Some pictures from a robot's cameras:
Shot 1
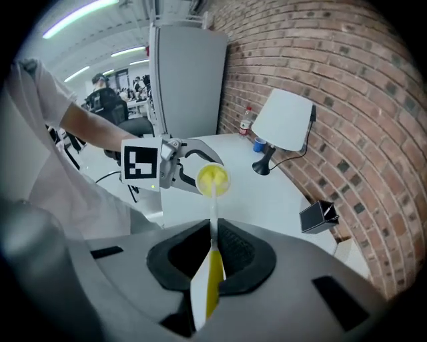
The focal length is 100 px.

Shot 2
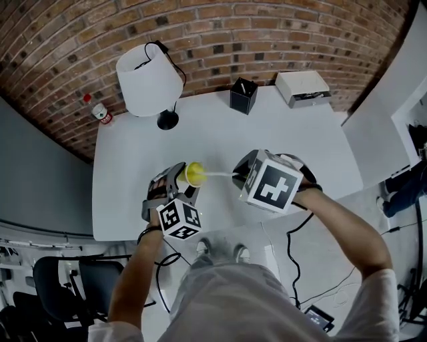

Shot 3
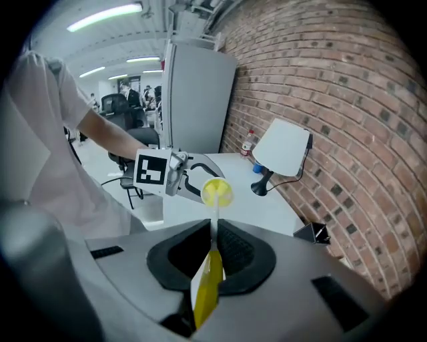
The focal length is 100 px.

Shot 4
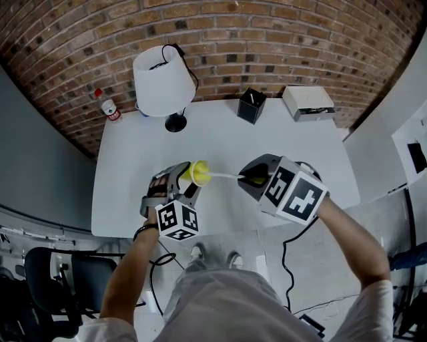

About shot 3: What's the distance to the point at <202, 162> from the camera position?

23.0 cm

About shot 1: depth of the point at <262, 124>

31.2 cm

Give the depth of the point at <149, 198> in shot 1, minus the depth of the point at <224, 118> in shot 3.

18.1 cm

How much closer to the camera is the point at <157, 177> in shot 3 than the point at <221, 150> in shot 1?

40.7 cm

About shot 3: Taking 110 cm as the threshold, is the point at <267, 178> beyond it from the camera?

no

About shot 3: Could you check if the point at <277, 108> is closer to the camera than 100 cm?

yes

